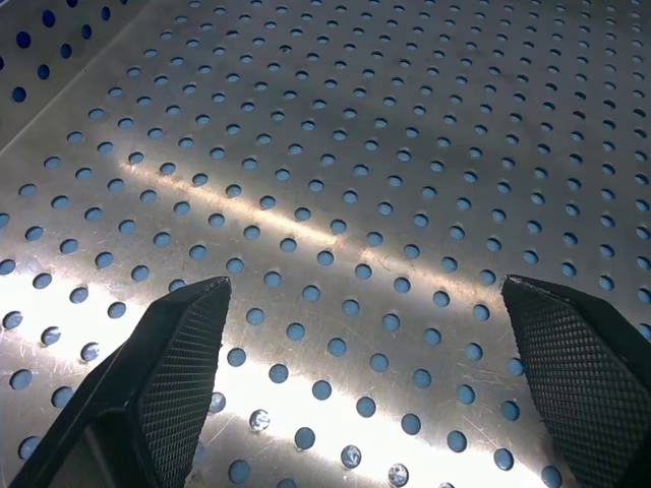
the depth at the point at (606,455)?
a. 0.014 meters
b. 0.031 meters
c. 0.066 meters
c
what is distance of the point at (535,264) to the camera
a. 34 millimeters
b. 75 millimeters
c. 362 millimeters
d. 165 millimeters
d
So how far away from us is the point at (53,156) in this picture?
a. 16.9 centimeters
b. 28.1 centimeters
a
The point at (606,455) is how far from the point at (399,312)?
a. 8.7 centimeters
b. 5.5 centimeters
a
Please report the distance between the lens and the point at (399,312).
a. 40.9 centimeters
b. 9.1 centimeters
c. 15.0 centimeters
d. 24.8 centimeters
c
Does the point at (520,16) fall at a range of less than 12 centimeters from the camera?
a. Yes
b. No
b
